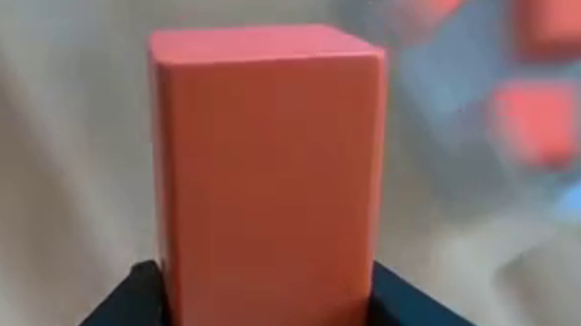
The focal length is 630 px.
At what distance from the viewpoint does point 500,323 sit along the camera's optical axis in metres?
0.275

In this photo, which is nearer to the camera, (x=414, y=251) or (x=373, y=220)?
(x=373, y=220)

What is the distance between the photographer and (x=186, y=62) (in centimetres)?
7.6

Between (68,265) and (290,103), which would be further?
(68,265)

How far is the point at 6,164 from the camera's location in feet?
0.831

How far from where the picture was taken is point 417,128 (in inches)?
11.34

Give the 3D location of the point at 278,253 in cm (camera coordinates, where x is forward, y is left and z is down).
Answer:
(8.6, 0.2, 1.2)

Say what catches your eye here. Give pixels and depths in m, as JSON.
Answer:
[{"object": "orange-red block", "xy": [265, 201], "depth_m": 0.083}]

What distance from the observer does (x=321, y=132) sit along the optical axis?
0.082 metres

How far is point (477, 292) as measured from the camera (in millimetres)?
276

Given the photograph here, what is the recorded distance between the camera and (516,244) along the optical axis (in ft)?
0.930

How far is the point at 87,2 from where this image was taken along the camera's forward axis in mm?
274

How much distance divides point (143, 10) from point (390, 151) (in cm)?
12.6

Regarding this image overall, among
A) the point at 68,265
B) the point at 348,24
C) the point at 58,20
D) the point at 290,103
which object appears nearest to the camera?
the point at 290,103

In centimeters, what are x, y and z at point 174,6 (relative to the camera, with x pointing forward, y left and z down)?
(28.0, 5.3, -7.1)

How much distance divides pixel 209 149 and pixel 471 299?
22.1cm

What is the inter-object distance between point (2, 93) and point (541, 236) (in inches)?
9.51
